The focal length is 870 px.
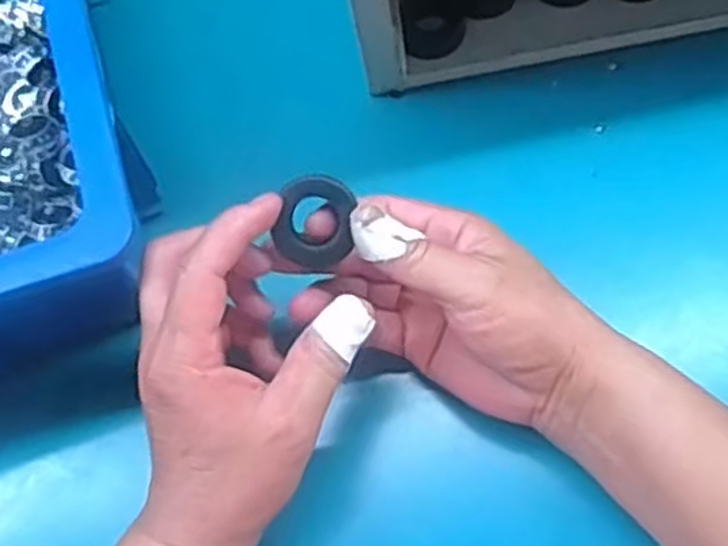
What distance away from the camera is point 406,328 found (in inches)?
15.62

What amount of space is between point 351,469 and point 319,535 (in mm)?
34

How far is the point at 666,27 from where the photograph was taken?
18.42 inches

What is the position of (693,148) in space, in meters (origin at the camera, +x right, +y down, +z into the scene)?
(0.171, -0.065, 0.448)

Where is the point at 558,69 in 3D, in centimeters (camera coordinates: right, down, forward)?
(10.6, -11.0, 46.8)

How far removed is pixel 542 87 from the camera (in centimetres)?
46.8

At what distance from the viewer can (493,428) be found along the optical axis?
0.409m

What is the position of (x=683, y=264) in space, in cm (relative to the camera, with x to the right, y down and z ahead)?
(15.9, -0.4, 42.9)

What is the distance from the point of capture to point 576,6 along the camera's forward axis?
1.552ft

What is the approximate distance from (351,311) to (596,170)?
0.176 meters

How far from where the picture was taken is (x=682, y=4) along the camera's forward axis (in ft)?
1.543

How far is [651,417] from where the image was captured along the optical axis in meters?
0.342

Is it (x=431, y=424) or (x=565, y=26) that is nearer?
(x=431, y=424)

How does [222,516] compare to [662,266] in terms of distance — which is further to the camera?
[662,266]

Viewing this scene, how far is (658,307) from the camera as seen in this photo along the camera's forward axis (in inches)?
16.53

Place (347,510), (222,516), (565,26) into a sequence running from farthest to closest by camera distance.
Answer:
1. (565,26)
2. (347,510)
3. (222,516)

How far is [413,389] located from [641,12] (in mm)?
240

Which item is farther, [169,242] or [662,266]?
[662,266]

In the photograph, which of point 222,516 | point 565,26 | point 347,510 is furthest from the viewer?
point 565,26

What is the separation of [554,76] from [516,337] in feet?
0.605

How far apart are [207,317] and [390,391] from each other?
124 millimetres

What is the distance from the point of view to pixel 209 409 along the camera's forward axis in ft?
1.091

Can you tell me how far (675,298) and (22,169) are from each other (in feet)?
1.069
